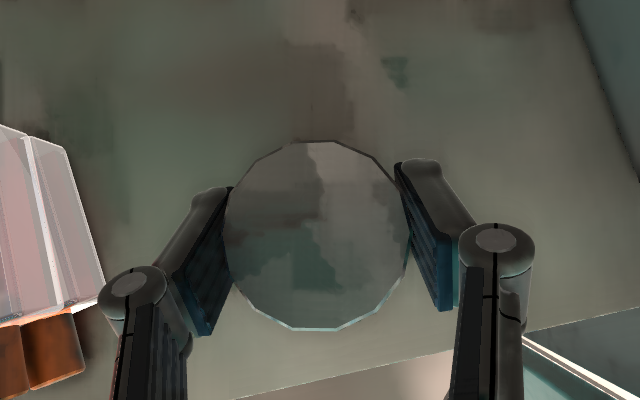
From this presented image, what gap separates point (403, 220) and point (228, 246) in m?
0.049

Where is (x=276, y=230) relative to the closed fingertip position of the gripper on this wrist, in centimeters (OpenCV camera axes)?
(-1.1, 0.2, -1.1)

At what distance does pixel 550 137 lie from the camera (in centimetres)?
18.0

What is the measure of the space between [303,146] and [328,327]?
0.164ft

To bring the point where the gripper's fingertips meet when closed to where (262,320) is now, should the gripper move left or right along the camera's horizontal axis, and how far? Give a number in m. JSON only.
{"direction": "left", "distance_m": 0.025}

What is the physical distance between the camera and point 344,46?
0.647 ft

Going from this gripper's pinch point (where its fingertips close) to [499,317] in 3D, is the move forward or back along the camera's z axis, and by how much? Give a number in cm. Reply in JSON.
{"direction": "back", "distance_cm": 5.1}

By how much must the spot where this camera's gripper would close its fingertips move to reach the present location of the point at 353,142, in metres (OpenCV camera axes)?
(0.016, -0.033, 0.063)

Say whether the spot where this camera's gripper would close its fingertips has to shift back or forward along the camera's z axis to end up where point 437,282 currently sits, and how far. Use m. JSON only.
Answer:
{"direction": "back", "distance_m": 0.029}

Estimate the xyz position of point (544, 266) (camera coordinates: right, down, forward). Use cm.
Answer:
(9.3, 2.8, 17.3)

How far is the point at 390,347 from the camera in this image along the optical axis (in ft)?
0.578

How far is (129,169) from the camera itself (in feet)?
0.665

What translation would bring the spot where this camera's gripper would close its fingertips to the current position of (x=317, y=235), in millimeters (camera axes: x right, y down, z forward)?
(0, 3, -13)

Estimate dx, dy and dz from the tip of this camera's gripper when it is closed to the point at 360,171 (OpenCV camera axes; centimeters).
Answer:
(1.2, -1.4, -1.2)

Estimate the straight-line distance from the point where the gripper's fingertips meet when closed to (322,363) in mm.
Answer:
82

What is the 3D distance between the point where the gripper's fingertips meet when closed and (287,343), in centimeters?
8.0

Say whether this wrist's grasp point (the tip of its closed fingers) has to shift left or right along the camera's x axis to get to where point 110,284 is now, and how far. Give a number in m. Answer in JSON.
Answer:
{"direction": "left", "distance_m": 0.048}

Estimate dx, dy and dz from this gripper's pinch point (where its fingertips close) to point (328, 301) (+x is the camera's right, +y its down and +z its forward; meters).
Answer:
(0.003, 0.021, -0.015)

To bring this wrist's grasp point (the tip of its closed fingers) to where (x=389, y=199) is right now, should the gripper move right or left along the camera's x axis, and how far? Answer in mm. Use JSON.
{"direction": "right", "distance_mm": 20}

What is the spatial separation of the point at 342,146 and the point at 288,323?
1.99 inches
